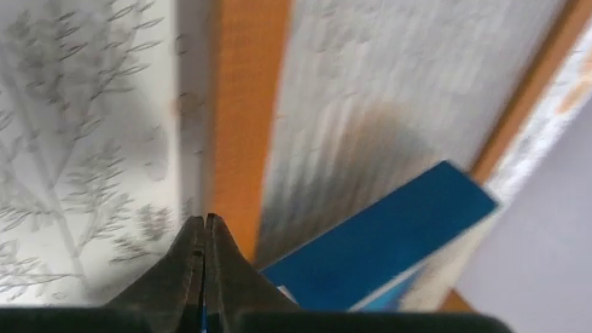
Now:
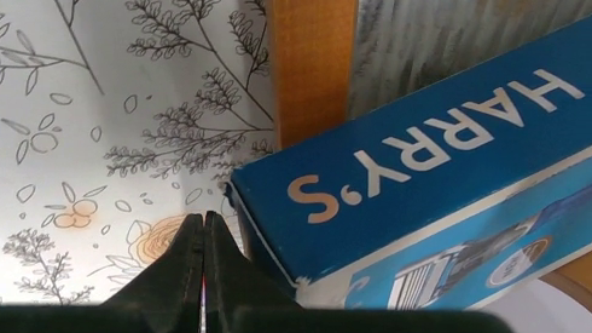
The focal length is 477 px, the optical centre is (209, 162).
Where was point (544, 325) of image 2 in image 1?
out of view
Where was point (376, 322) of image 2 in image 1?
on the gripper
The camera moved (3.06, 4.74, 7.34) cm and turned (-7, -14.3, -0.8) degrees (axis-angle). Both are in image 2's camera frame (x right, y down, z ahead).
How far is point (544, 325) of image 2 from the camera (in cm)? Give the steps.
Match in image 1: out of view, so can't triangulate
Depth by eye ≈ 31.7 cm
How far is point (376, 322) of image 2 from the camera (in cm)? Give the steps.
Match in image 1: it moves with the camera, so can't triangulate
Depth by eye ≈ 3.3 cm
